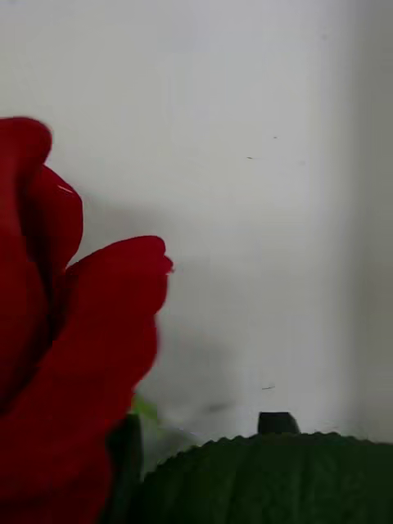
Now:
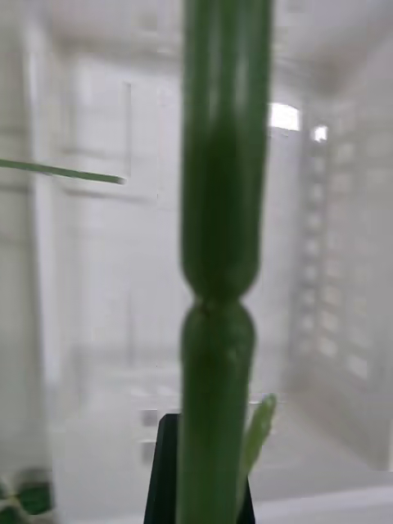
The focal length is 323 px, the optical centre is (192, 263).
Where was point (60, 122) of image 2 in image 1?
out of view
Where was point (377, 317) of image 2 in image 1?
out of view
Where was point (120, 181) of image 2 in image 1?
out of view
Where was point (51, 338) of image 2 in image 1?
out of view
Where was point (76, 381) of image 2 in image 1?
out of view
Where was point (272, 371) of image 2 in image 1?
out of view
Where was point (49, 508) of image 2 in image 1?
out of view
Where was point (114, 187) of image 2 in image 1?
out of view
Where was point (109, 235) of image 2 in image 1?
out of view
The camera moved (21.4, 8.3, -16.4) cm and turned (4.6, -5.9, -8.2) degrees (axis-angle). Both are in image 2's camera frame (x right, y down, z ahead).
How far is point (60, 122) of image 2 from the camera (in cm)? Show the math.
In image 1: out of view, so can't triangulate
Depth ≈ 26.3 cm
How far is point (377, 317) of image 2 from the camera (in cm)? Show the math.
In image 1: out of view, so can't triangulate
Depth ≈ 24.5 cm
